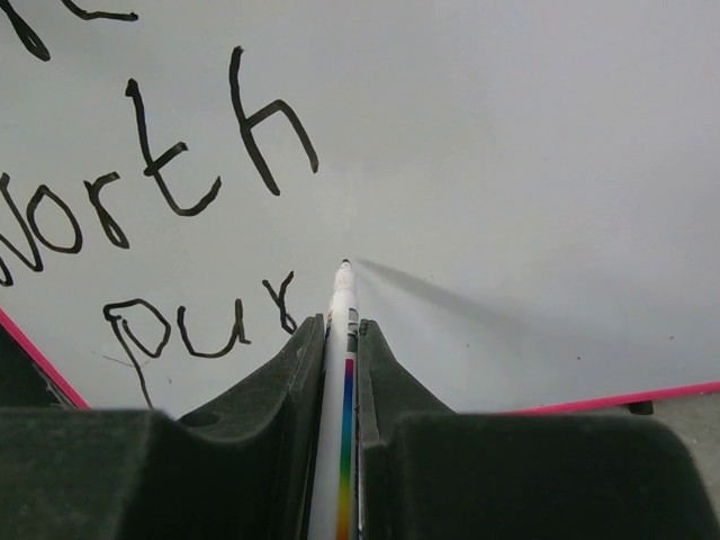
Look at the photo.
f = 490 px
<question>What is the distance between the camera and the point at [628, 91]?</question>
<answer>16.1 cm</answer>
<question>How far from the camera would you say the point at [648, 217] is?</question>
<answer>18.8 cm</answer>
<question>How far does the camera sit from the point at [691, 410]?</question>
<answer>25.9 cm</answer>
